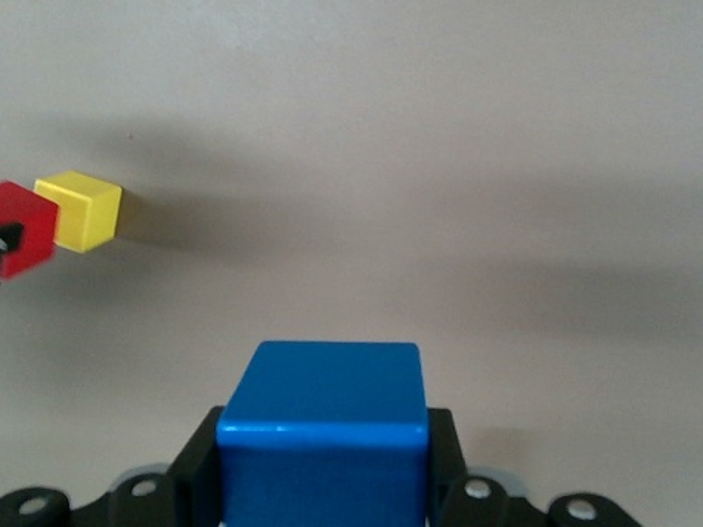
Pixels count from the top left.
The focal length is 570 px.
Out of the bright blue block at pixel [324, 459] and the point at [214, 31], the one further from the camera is the point at [214, 31].
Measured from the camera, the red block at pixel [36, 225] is 16 inches away.
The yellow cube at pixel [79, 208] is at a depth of 18 inches.
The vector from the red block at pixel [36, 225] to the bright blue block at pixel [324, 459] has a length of 14 inches.
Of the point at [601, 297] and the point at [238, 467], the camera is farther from the point at [601, 297].
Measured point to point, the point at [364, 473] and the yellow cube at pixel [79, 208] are 16 inches apart.
